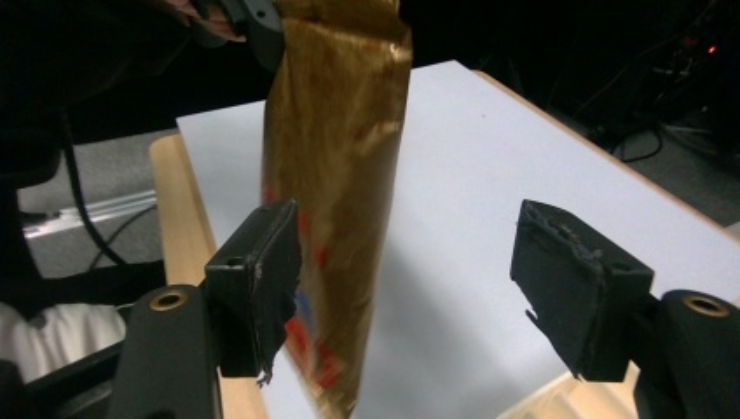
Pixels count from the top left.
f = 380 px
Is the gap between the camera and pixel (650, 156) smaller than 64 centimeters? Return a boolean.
False
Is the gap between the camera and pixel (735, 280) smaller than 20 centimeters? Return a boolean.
False
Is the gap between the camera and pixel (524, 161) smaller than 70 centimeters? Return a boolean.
True
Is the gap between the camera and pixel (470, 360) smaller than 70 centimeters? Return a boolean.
True
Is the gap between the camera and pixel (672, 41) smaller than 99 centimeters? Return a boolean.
False
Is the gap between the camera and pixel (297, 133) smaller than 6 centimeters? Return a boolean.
False
